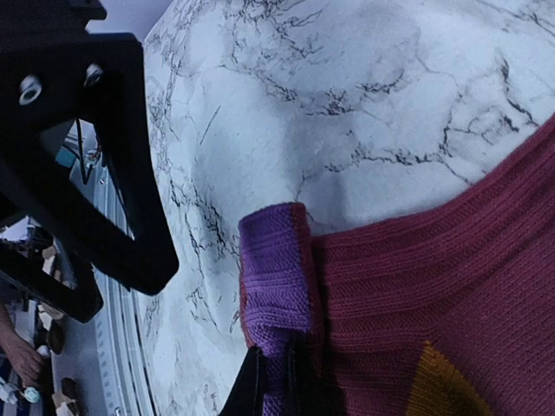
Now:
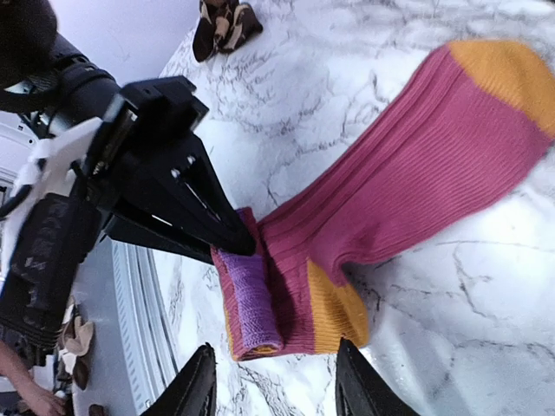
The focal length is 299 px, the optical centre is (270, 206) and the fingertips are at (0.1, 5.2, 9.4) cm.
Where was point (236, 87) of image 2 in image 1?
[261, 27]
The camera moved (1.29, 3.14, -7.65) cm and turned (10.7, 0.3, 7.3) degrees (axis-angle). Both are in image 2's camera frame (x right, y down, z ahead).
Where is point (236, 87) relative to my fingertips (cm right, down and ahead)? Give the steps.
Match in image 1: (261, 27)
Lens distortion: too large to triangulate
Estimated depth ≈ 28.2 cm
Right of the camera ≈ -3.4 cm
Down from the camera ≈ -11.9 cm
Offset = (right, down, depth) - fingertips = (-3.4, -11.9, 28.2) - (0.1, 5.2, 9.4) = (-3.5, -17.1, 18.8) cm
Is that point where the fingertips would close? no
